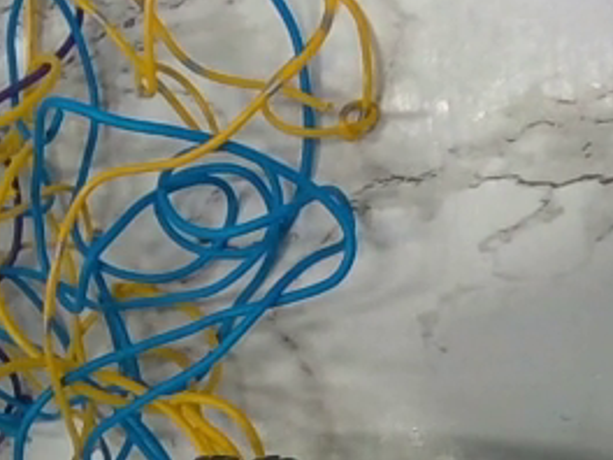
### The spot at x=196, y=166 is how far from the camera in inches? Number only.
7.7

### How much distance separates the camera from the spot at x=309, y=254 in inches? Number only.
7.2

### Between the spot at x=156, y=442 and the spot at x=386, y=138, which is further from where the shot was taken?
spot at x=156, y=442

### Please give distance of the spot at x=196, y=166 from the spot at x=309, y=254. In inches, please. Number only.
1.3

